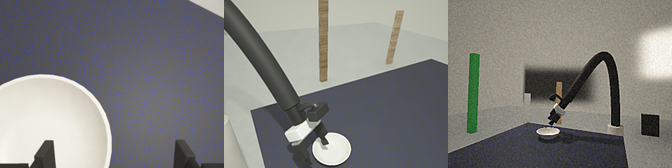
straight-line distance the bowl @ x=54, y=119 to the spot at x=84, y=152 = 4.0 cm.
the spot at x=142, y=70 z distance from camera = 19.8 cm.
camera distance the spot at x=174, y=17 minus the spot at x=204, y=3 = -100.9 cm.
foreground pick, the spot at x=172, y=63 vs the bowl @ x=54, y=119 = The bowl @ x=54, y=119.
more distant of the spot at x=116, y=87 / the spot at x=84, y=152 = The spot at x=116, y=87.
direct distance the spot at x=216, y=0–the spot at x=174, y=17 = 130.9 cm.
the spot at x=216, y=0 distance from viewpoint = 126.5 cm.
